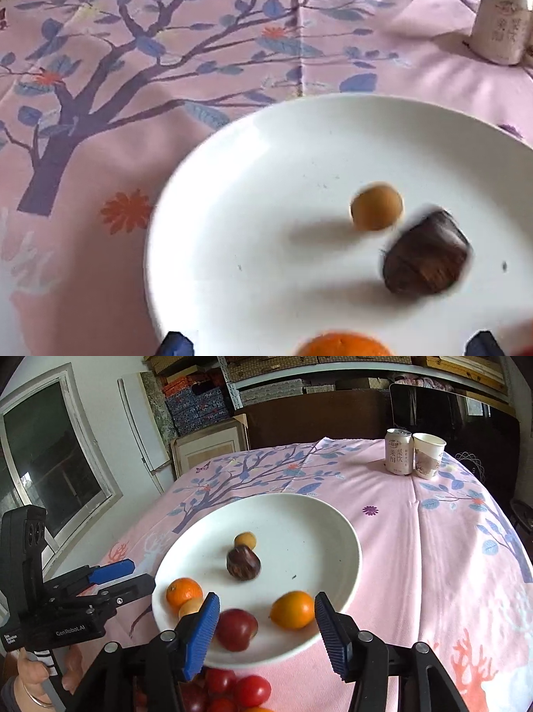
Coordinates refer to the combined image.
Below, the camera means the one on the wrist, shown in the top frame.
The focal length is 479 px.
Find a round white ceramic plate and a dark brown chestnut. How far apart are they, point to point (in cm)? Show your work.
Round white ceramic plate: at (258, 175), depth ≈ 26.9 cm
Dark brown chestnut: at (425, 263), depth ≈ 21.6 cm
Difference in the image plane ≈ 9.5 cm
Depth difference = 26.9 - 21.6 = 5.3 cm
Distance = sqrt(difference in the image plane^2 + depth difference^2) = sqrt(9.5^2 + 5.3^2) = 10.9 cm
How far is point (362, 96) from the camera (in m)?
0.311
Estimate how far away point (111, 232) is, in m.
0.245
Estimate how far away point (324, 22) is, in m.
0.495
